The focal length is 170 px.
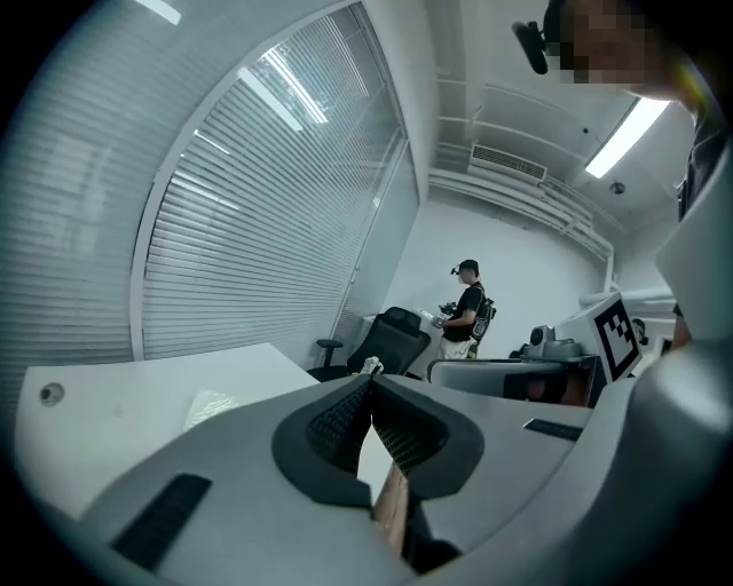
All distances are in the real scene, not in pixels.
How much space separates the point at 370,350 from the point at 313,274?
2.682 ft

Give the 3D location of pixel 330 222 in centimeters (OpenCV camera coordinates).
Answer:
(-19.1, -35.2, 83.6)

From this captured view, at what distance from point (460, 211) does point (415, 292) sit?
4.481 feet

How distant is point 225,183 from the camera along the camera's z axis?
0.35 meters

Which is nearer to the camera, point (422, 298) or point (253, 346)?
point (253, 346)

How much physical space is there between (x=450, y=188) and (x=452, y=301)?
5.001 feet

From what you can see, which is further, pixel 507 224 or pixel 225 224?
pixel 507 224

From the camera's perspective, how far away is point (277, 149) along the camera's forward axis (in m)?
0.44

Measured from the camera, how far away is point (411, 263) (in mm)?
2231

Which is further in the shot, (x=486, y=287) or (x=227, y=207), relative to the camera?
(x=486, y=287)

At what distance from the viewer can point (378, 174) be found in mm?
1034

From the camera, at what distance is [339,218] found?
2.901 ft

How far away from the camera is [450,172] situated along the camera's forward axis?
1791 mm

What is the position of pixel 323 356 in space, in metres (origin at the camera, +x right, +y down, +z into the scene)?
(-0.351, 0.519, 1.298)

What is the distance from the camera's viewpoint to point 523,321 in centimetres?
187.8

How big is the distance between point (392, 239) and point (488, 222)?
1569 millimetres

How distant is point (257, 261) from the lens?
56.2cm
